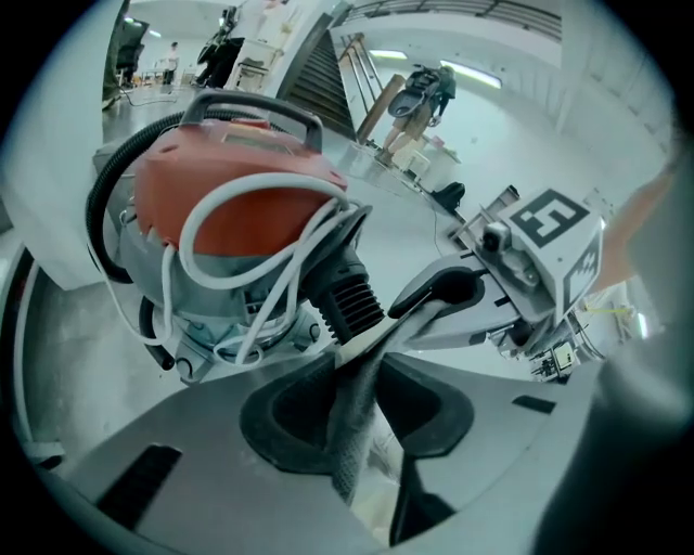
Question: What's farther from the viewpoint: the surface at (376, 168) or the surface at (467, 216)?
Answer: The surface at (467, 216).

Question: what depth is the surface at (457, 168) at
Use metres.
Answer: Approx. 2.21 m.

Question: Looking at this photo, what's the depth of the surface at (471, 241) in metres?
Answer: Approx. 2.27 m.

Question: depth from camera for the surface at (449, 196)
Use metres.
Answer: Approx. 2.27 m.

